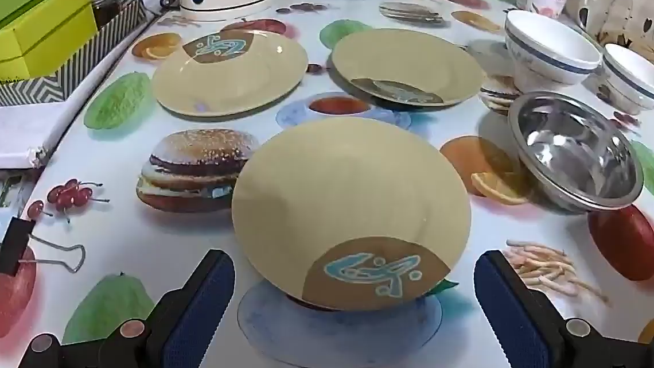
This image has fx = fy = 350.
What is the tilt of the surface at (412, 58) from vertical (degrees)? roughly 85°
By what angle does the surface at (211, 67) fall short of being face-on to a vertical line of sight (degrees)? roughly 6°
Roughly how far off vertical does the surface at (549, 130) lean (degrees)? roughly 42°
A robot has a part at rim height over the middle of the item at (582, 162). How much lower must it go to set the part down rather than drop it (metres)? roughly 0.03 m
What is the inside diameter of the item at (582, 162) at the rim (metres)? roughly 0.11 m
